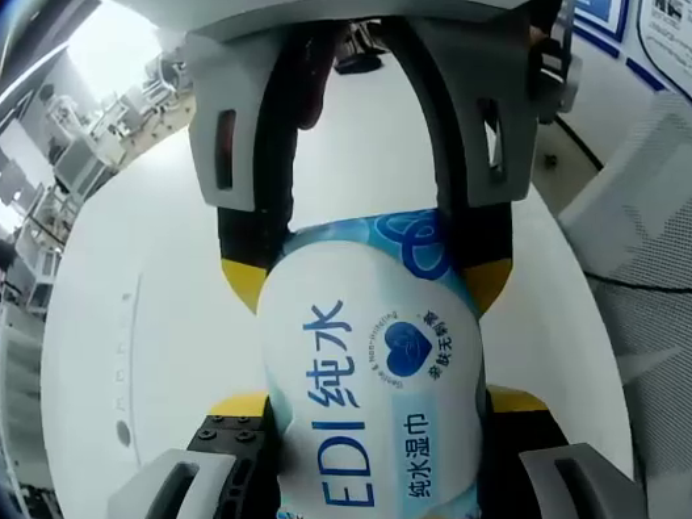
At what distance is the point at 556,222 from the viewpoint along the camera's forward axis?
0.239m

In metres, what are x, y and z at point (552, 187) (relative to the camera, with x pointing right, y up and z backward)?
(0.984, 0.366, -1.043)

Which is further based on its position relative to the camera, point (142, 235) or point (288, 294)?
point (142, 235)

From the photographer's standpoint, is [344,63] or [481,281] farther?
[344,63]

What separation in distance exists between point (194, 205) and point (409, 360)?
0.419 meters

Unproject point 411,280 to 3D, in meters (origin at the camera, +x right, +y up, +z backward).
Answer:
(0.020, -0.006, -0.085)

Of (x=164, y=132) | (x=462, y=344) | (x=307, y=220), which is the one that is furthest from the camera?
(x=164, y=132)

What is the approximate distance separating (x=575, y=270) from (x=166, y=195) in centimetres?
62.9

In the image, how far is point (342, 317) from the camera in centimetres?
8.5

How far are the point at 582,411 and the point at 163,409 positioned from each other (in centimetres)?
43.9

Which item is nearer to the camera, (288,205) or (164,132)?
(288,205)

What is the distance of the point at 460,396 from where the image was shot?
7.5cm

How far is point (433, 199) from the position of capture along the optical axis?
28.8cm

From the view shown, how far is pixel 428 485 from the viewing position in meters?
0.064

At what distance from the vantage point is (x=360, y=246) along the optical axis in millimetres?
93

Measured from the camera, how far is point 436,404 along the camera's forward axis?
0.243ft

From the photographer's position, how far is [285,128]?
0.081 m

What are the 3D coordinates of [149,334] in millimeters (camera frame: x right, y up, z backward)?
(-269, -96, -297)

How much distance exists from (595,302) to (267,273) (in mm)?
289

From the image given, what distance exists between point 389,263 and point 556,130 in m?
1.859

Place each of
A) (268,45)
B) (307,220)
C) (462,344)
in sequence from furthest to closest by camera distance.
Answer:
(307,220), (462,344), (268,45)

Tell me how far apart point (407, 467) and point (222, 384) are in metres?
0.236

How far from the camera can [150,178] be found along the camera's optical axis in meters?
0.502
